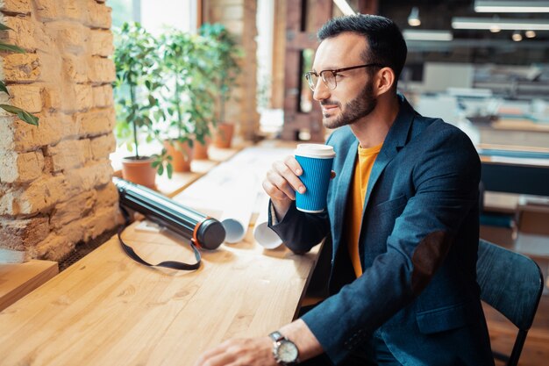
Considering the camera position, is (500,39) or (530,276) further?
(500,39)

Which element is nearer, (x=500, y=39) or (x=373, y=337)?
(x=373, y=337)

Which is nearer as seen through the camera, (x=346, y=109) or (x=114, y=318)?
(x=114, y=318)

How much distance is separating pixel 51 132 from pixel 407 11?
12.3 metres

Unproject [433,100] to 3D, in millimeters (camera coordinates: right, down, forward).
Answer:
(3001, -1554, 8516)

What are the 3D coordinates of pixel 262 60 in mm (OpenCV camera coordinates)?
(-211, -2186, 8039)

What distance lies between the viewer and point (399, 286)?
1007 millimetres

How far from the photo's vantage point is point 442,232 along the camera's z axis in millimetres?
1078

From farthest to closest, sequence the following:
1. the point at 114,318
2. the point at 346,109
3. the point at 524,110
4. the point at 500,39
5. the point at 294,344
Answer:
the point at 500,39, the point at 524,110, the point at 346,109, the point at 114,318, the point at 294,344

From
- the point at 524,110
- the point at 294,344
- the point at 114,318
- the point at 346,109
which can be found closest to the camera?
the point at 294,344

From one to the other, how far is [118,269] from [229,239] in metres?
0.42

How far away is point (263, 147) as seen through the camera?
12.2 feet

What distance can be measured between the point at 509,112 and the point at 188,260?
6.88 meters

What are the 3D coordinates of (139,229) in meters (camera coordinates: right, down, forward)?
(-0.53, 0.18, 1.76)

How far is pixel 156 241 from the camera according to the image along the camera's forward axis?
167 cm

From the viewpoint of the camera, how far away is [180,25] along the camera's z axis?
3.67 metres

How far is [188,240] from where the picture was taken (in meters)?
1.67

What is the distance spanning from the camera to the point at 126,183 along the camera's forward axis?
1.92 meters

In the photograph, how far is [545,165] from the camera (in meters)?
2.89

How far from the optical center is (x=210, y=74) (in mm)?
3256

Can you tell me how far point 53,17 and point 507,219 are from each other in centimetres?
437

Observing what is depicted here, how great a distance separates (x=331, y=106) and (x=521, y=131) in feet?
17.0

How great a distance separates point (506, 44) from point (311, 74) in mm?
12672
